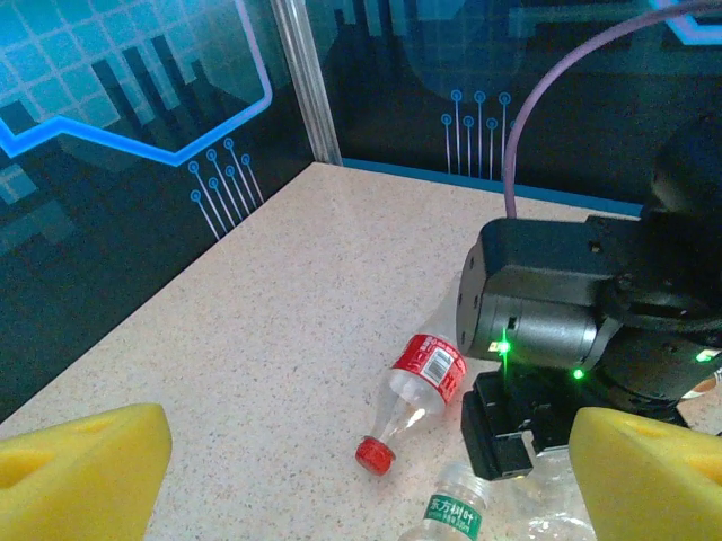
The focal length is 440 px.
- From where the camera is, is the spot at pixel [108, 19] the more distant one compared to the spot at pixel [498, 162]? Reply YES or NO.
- NO
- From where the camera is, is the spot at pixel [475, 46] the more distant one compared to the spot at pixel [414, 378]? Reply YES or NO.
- YES
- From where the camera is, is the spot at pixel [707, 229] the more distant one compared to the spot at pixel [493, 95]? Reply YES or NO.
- NO
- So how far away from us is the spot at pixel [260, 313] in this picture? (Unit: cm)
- About 57.3 centimetres
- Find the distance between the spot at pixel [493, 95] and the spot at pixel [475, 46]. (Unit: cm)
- About 7.0 centimetres
